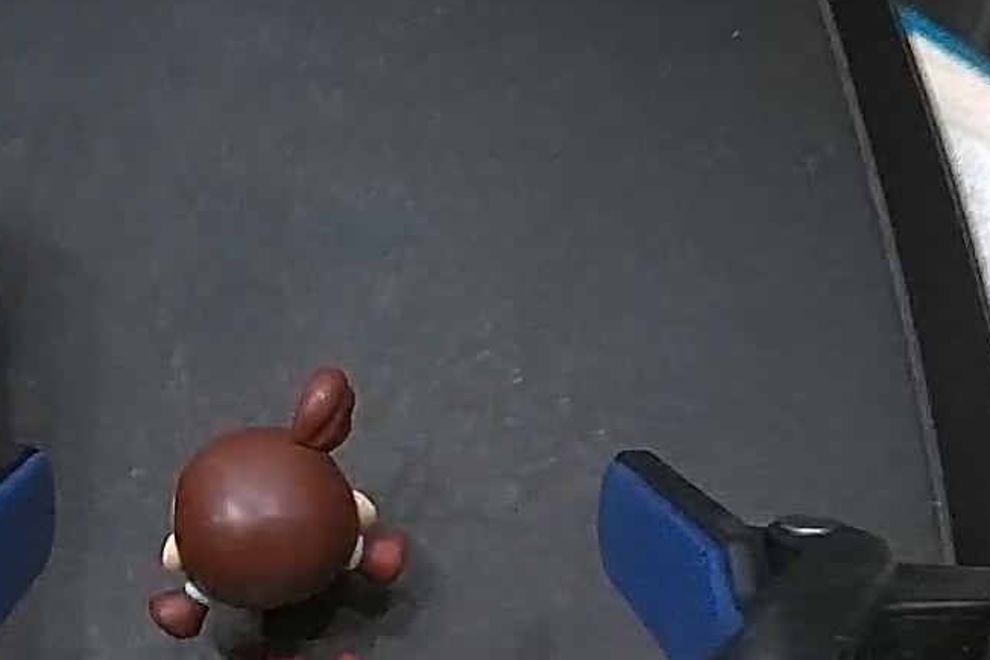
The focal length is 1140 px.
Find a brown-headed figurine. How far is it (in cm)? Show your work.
Location: (264, 530)
Opposite edges: (228, 433), (287, 605)
Size in the image = √((287 − 228)² + (605 − 433)²) = 182 px
Actual size ≈ 3.2 cm
Distance = focal length × actual size / size in the image = 1140 × 3.2 / 182 = 20.0 cm
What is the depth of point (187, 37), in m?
0.30
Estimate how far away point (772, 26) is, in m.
0.28
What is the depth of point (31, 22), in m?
0.32
